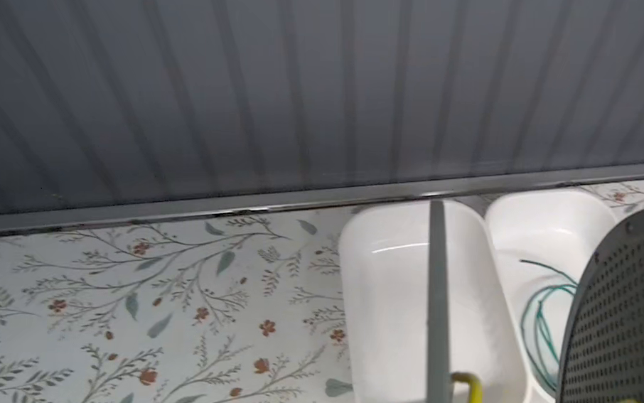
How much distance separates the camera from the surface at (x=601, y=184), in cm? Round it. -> 61 centimetres
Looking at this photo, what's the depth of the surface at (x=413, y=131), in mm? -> 595 millimetres
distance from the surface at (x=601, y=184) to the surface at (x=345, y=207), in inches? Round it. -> 14 inches
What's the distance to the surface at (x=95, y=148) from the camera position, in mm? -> 602 millimetres
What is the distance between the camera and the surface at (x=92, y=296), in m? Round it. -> 0.57 metres
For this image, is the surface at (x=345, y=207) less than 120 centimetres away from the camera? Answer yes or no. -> yes
